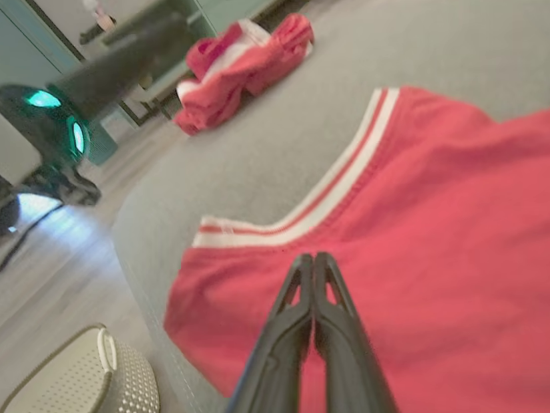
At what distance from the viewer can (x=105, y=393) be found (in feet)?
1.727

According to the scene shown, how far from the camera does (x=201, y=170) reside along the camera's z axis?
0.364m

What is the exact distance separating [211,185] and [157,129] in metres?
1.809

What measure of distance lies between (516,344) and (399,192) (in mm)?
79

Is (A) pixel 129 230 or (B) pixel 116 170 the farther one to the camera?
(B) pixel 116 170

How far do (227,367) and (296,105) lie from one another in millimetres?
269

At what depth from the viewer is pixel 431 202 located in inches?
5.50

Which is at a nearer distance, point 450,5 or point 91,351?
point 450,5

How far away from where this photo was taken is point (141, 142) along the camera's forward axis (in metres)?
1.983

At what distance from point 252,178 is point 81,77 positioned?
0.460 ft

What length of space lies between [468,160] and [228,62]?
339 mm

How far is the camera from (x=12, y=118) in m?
0.160

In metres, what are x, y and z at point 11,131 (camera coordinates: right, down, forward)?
(-0.116, -0.033, 0.157)

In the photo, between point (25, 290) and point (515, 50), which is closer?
point (515, 50)

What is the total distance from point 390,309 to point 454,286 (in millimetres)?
25

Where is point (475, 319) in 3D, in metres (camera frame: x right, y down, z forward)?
(0.067, 0.037, 0.100)

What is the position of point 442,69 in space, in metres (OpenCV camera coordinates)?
(0.124, -0.101, 0.239)

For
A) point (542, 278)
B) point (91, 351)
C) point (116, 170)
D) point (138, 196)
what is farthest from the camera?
point (116, 170)

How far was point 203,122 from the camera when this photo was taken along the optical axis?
41.7 centimetres

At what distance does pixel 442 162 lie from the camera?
14.4 centimetres

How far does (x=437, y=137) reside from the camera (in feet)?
0.510

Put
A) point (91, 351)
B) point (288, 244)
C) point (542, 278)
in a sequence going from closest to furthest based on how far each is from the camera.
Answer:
1. point (542, 278)
2. point (288, 244)
3. point (91, 351)

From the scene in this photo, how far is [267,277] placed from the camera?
14.4 cm
